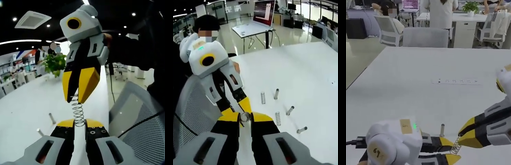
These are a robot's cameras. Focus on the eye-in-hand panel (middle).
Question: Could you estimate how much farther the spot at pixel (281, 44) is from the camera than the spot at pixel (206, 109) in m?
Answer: 2.264

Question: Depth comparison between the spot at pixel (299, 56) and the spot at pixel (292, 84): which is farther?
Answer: spot at pixel (299, 56)

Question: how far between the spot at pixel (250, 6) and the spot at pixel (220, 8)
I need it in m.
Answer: 2.050

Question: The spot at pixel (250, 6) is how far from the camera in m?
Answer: 4.084

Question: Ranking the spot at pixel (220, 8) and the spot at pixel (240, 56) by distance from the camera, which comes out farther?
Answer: spot at pixel (220, 8)

